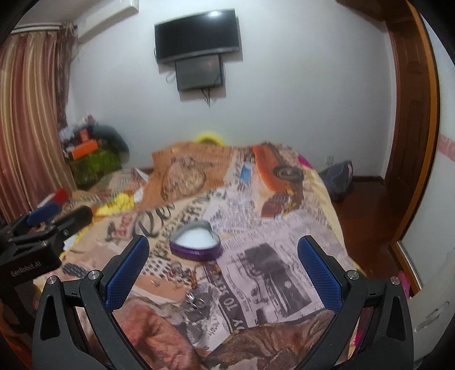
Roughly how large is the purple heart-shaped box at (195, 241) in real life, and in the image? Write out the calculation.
Physical size ~ 9.9 cm
Edges: (169, 245), (219, 238)
Size in the image = sqrt((219 - 169)**2 + (245 - 238)**2) = 50 px
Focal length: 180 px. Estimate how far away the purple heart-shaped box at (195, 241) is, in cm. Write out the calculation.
Distance = focal length * physical size / size in the image = 180 * 9.9 / 50 = 35.6 cm
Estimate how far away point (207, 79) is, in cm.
124.4
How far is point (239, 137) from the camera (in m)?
1.551
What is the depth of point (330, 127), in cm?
137.5
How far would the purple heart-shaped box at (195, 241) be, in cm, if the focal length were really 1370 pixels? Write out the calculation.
Distance = focal length * physical size / size in the image = 1370 * 9.9 / 50 = 271.3 cm
